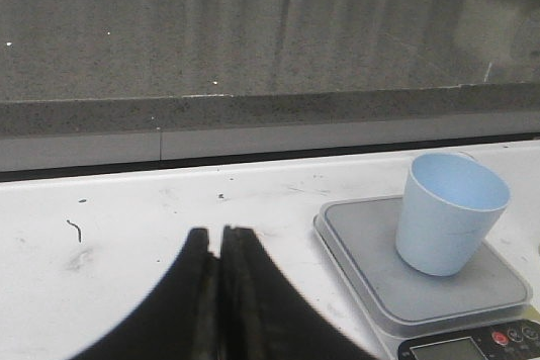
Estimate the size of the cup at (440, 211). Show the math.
True size ≈ 10.1 cm
Endpoints: (407, 262), (474, 161)
Apparent size = √((474 − 407)² + (262 − 161)²) = 121 px
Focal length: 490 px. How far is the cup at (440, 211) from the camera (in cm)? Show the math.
Depth = focal length × true size ÷ apparent size = 490 × 10.1 ÷ 121 = 40.9 cm
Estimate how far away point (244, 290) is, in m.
0.093
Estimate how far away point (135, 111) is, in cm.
52.8
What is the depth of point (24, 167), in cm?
54.1
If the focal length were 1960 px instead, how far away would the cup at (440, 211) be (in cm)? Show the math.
Depth = focal length × true size ÷ apparent size = 1960 × 10.1 ÷ 121 = 163.6 cm
